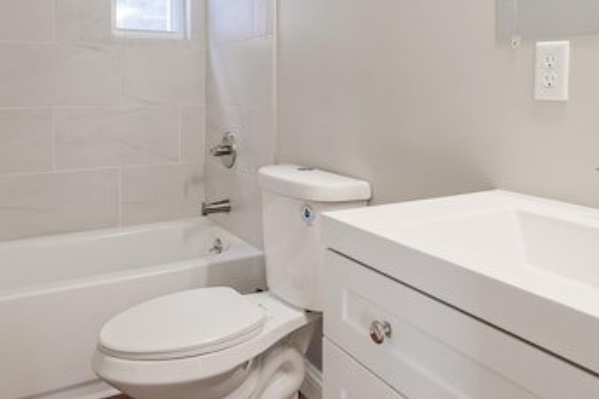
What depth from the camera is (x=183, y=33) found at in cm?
273

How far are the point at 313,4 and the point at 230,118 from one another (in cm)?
86

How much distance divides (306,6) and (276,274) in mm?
971

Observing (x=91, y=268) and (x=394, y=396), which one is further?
(x=91, y=268)

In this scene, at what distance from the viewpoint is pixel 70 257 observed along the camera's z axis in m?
2.51

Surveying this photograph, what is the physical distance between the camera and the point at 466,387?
751 mm

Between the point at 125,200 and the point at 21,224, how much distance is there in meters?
0.47

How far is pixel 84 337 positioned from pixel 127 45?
1.40 metres

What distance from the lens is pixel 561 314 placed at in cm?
60

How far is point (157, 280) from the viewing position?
209 cm

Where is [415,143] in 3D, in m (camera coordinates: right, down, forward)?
(0.32, -0.16, 1.47)

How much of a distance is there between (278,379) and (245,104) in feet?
3.87

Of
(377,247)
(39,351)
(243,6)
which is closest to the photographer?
(377,247)

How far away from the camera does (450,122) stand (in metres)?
1.35

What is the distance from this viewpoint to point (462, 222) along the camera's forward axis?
3.33 feet

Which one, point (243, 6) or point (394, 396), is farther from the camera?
point (243, 6)

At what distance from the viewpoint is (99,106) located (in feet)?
8.42

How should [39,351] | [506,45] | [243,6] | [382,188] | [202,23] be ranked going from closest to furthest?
1. [506,45]
2. [382,188]
3. [39,351]
4. [243,6]
5. [202,23]

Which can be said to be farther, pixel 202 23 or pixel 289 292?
pixel 202 23

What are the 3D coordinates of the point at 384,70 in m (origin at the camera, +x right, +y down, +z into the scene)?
(0.26, -0.39, 1.55)

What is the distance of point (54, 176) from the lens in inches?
99.3

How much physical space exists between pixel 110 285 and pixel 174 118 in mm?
1073

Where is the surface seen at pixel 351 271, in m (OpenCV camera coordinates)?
(0.09, 0.12, 0.96)
